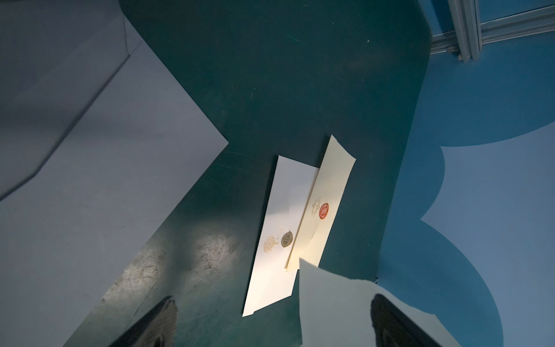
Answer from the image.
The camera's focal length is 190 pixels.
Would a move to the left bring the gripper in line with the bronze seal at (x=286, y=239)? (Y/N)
N.

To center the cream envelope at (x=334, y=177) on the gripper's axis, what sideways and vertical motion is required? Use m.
0.110m right and 0.060m down.

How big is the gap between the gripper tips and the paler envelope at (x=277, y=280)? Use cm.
Roughly 23.8cm.

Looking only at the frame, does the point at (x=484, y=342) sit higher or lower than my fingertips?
Lower.

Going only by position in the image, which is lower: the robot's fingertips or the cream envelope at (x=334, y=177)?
The robot's fingertips.

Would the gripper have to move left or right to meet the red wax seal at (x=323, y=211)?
Right.

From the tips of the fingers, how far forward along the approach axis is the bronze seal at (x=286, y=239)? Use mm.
Roughly 175mm.

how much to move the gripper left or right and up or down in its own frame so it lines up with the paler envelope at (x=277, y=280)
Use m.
0.005m right and 0.181m down.

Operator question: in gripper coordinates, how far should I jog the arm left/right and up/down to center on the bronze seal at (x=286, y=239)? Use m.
0.020m right and 0.120m down.

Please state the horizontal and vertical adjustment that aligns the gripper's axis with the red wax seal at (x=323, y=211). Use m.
0.091m right and 0.113m down.

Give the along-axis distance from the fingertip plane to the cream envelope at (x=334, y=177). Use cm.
Roughly 26.2cm.

